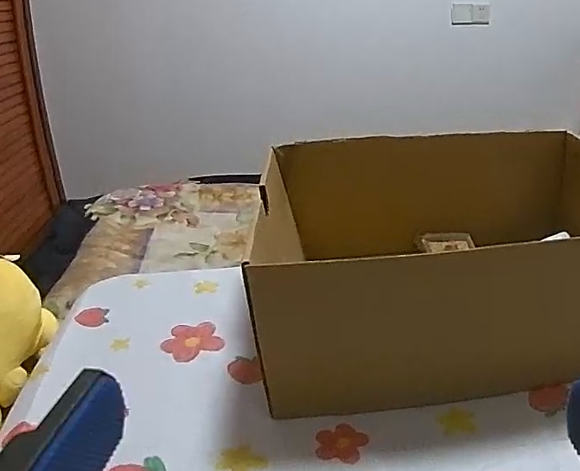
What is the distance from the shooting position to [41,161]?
1221mm

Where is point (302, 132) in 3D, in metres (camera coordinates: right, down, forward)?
(0.048, -0.437, 2.238)

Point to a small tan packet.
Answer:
(445,242)

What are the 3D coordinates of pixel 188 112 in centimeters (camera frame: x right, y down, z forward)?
(-43.6, -51.6, 219.3)

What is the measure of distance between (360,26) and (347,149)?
1742mm

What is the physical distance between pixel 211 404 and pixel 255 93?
1.935m

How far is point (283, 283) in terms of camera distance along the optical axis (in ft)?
0.965

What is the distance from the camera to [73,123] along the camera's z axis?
219.7 cm

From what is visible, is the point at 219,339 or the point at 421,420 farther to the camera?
the point at 219,339

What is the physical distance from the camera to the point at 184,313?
0.479 meters

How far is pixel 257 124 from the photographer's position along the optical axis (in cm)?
221.9

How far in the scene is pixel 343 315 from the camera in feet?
0.992

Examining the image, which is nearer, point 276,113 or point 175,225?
point 175,225

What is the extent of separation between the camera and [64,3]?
6.454 ft

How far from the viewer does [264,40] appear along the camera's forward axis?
206.4 cm

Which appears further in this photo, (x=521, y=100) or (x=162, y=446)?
(x=521, y=100)

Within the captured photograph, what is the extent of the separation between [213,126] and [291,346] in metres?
2.006

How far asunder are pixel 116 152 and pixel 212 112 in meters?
0.475
